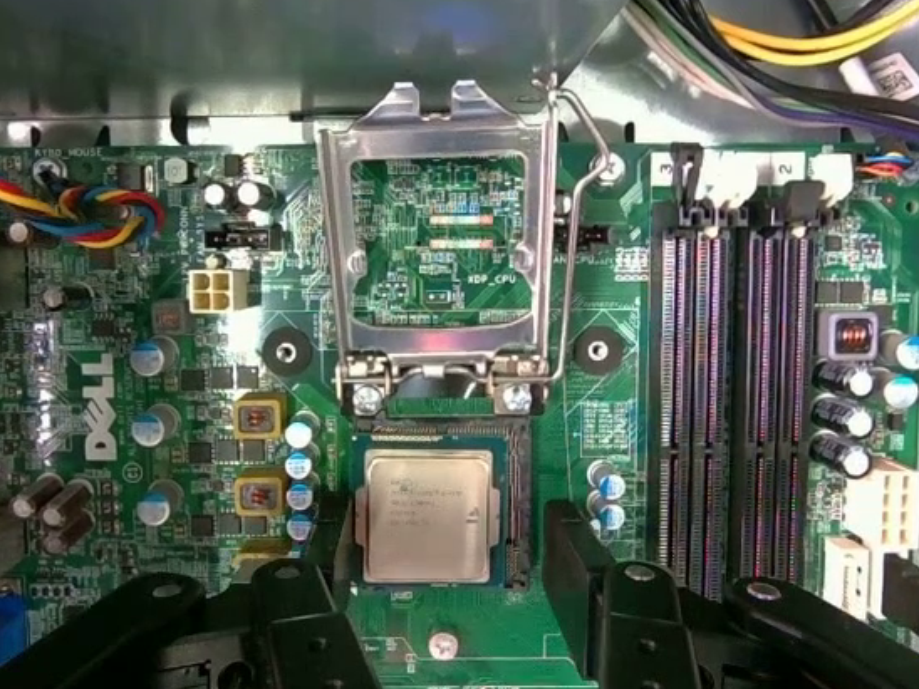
The width of the cpu at (x=428, y=513) is 32mm.
A straight line from the green motherboard at (x=614, y=398) to the black-framed socket at (x=515, y=517) would be 38mm long.
